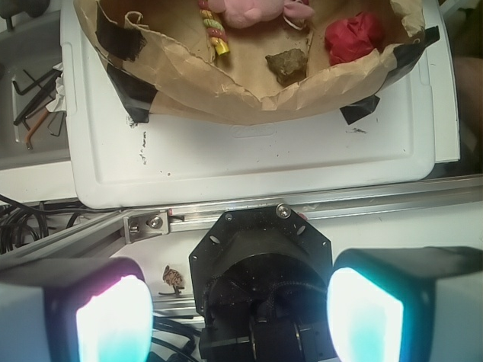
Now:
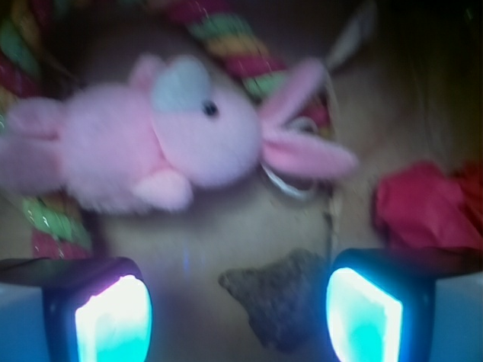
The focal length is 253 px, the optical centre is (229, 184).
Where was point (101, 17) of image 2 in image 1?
out of view
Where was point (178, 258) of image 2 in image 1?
[249, 50]
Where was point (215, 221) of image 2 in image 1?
[264, 39]
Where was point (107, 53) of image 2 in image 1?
out of view
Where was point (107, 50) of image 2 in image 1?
out of view
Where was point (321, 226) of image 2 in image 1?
[304, 46]
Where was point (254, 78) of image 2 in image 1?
out of view
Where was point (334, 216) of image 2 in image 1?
[308, 40]
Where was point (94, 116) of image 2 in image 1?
out of view
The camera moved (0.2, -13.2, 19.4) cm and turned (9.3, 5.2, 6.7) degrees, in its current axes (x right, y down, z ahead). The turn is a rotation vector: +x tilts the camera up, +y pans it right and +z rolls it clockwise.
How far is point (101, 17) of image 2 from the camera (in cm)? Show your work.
In image 1: out of view, so can't triangulate
Estimated depth ≈ 10.1 cm
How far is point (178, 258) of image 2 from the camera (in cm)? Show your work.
In image 1: (249, 50)
Lens distortion: small
Without the rotation = (249, 50) rotated by (-9.3, -5.2, -6.7) degrees = (213, 99)
Shift in y = 99 - 258 = -159 px
Pixels from centre = 99 - 184 = -85 px
Depth = (focal length * move down - pixels from centre * move ahead) / shift = (253 * (-13.2) - (-85) * 19.4) / (-159) = (-3339.6 - (-1649)) / (-159) = -1690.6 / (-159) = 10.6 cm
